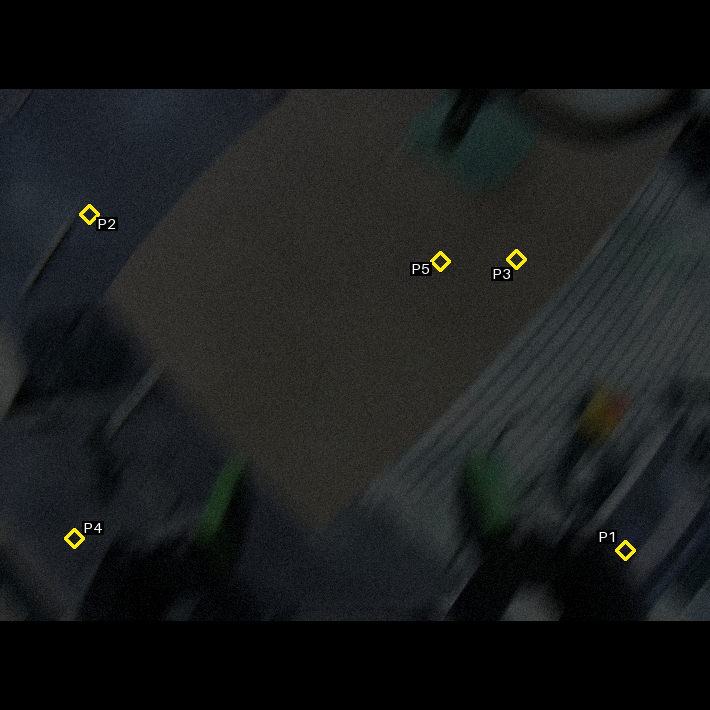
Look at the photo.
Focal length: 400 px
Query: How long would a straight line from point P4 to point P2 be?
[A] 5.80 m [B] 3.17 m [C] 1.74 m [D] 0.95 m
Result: C
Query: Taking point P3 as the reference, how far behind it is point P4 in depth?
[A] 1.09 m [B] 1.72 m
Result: A
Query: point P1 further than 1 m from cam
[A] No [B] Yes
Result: A
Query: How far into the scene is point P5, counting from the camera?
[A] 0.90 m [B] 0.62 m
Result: B
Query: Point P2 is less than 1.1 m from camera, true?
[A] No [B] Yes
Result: A
